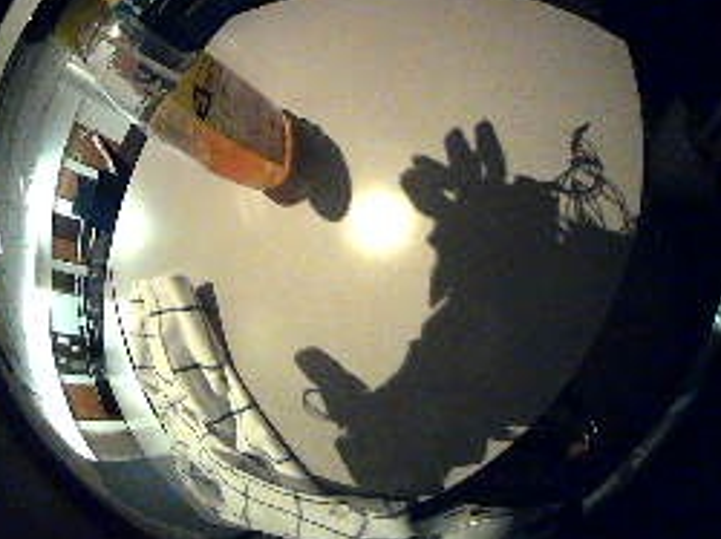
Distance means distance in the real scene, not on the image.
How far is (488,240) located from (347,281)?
0.283 ft

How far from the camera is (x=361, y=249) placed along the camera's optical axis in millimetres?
135

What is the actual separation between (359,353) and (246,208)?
5.83 inches

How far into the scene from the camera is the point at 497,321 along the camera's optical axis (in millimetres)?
109

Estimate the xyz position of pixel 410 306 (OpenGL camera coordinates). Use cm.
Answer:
(2.8, -2.2, -12.6)

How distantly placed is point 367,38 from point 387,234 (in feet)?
0.621

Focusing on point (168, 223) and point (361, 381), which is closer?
point (361, 381)

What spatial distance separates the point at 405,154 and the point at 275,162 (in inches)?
3.75

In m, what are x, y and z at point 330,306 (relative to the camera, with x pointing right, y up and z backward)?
(-0.019, -0.025, -0.144)

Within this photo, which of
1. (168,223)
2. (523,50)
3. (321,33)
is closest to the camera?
(523,50)

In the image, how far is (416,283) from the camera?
0.124m

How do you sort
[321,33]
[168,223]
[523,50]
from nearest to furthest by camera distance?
1. [523,50]
2. [321,33]
3. [168,223]

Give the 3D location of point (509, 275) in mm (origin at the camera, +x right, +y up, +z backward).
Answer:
(79, -8, -105)

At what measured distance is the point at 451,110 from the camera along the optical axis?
0.108m

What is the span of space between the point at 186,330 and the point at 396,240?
197mm

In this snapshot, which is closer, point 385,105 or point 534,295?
point 534,295

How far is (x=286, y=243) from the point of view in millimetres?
156

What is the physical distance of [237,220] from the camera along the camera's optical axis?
178mm

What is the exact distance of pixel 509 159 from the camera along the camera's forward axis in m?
0.099

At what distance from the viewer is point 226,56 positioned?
221 mm

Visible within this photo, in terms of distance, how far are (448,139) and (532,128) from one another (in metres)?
0.057

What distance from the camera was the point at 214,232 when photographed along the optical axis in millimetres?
191
